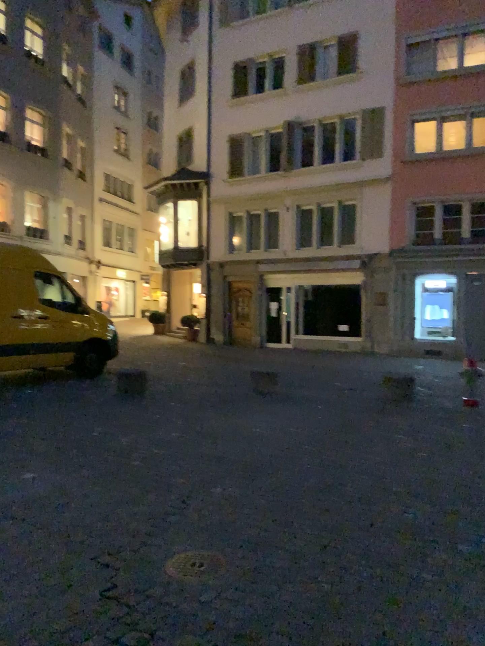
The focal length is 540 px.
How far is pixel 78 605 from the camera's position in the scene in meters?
2.39

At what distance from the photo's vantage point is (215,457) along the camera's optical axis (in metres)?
4.83

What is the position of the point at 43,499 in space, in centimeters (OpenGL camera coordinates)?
(-137, -127, -369)

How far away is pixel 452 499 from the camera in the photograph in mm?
3812

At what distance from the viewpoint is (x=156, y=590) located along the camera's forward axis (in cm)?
251

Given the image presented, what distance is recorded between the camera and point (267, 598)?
8.08 ft

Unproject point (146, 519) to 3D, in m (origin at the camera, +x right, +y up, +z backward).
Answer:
(-0.59, -1.27, -3.34)

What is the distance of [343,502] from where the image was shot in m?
3.73

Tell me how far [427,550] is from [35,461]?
317cm

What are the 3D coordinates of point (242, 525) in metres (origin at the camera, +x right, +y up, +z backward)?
(0.01, -1.28, -3.29)

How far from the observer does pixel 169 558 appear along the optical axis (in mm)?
2842

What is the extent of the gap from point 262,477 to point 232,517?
2.95 ft

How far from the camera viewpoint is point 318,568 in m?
2.75

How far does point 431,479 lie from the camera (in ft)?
14.1
